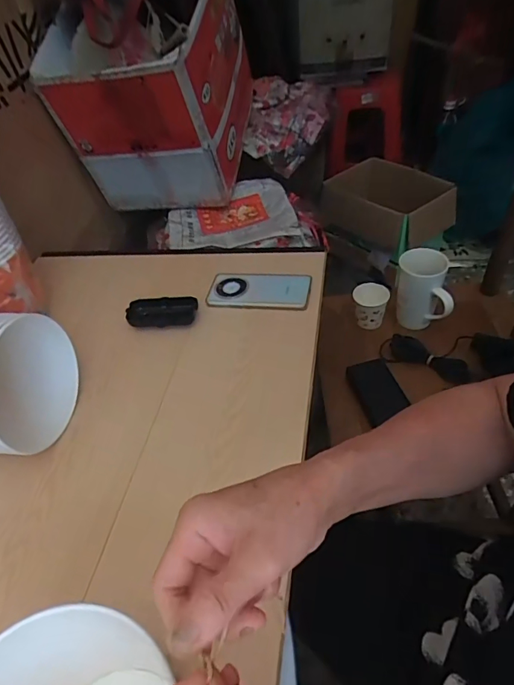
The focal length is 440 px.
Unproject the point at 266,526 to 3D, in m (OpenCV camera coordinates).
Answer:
(0.005, 0.105, 0.253)

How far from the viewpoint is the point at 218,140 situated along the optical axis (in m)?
1.07

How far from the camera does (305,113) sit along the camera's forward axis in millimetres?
1393

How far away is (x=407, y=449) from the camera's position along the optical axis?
32.3cm

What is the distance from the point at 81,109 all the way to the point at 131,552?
0.98 meters

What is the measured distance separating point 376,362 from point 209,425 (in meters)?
0.41

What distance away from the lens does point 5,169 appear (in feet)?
3.21

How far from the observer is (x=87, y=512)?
494 mm

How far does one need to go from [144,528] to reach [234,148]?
3.467 ft

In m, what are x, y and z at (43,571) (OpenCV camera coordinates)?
(-0.221, 0.237, 0.458)

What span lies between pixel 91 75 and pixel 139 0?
17.2 cm

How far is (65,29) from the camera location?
3.490 ft

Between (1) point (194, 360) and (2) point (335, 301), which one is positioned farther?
(2) point (335, 301)

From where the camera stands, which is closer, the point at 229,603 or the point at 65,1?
the point at 229,603

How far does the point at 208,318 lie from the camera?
2.265 feet

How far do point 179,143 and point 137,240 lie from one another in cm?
38.6

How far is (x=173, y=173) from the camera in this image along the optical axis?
1.14 metres

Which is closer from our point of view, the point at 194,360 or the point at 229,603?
the point at 229,603

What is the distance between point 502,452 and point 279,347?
33.7 cm

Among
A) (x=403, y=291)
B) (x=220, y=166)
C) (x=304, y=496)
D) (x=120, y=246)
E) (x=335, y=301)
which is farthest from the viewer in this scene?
(x=120, y=246)

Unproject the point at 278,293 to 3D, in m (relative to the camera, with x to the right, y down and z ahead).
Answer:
(0.035, -0.078, 0.712)

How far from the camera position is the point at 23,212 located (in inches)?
42.63

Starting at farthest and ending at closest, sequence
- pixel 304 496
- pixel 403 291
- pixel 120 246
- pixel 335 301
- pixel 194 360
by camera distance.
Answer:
pixel 120 246, pixel 335 301, pixel 403 291, pixel 194 360, pixel 304 496
